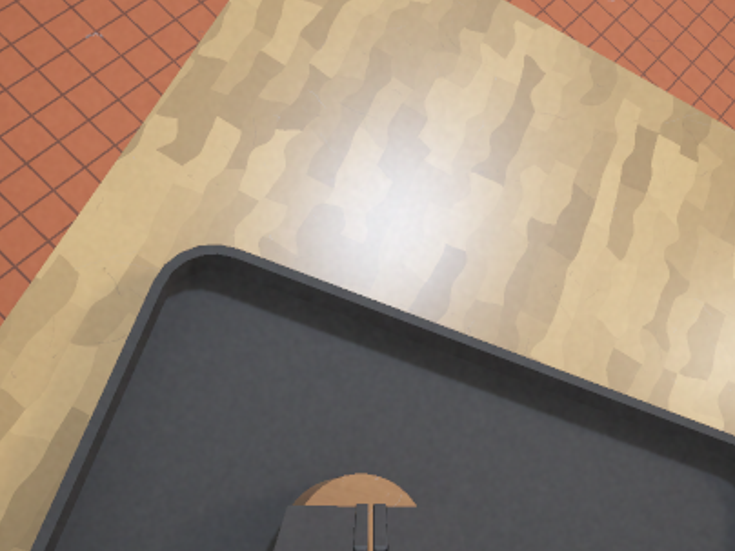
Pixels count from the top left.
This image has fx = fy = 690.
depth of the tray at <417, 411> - 206 mm
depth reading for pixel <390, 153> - 235 mm
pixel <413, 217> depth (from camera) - 230 mm
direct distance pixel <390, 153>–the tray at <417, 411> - 87 mm
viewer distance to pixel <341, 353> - 206 mm
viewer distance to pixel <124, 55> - 225 mm
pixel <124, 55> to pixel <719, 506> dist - 239 mm
